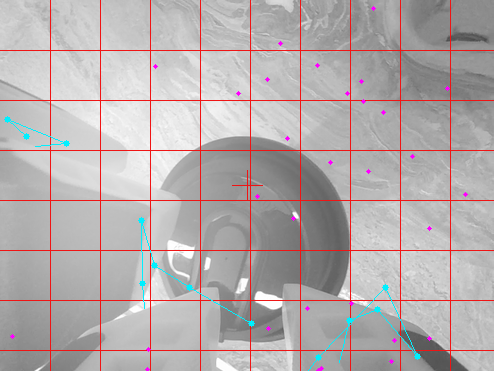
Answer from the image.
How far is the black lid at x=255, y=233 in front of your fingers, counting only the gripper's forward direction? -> approx. 0.02 metres
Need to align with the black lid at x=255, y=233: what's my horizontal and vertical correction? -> right by 0.00 metres and up by 0.01 metres
